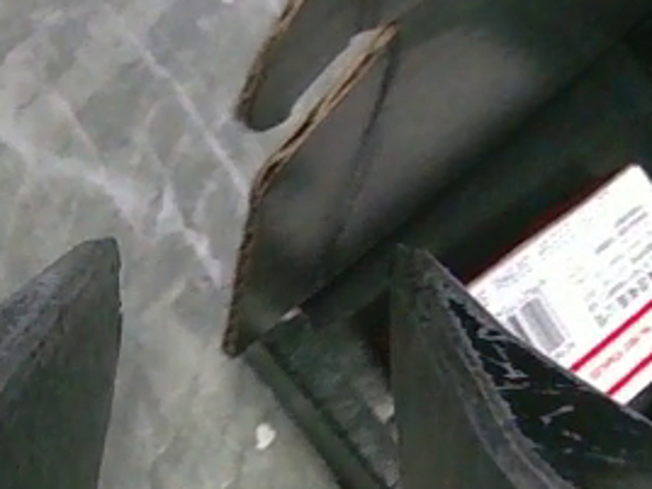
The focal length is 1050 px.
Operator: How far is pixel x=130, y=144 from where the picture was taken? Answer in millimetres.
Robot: 212 mm
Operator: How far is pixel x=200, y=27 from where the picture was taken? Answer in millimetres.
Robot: 230 mm
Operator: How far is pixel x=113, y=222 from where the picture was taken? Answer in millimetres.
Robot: 205 mm
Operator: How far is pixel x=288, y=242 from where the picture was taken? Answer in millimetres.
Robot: 173 mm
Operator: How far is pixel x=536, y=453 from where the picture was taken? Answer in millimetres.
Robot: 79 mm
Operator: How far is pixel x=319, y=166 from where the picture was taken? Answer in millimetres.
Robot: 156 mm
